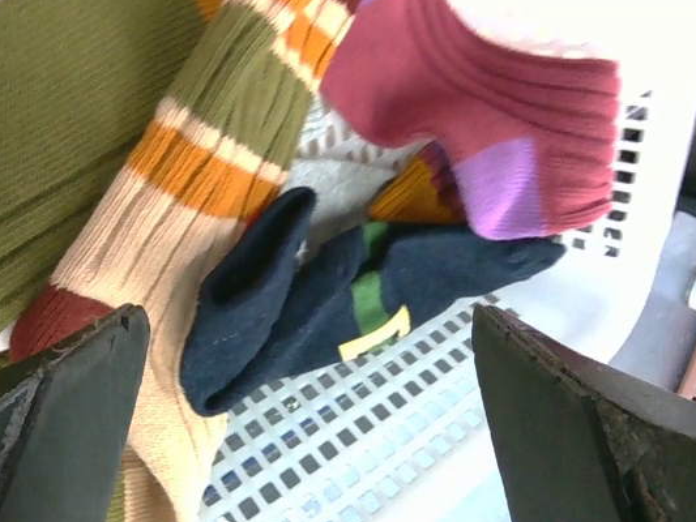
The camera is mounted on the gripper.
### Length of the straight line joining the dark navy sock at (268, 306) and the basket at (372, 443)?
Approximately 10.1 cm

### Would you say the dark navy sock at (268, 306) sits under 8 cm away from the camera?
Nope

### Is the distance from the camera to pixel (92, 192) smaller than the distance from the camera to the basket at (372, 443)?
Yep

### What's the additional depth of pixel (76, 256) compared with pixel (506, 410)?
Approximately 2.6 cm

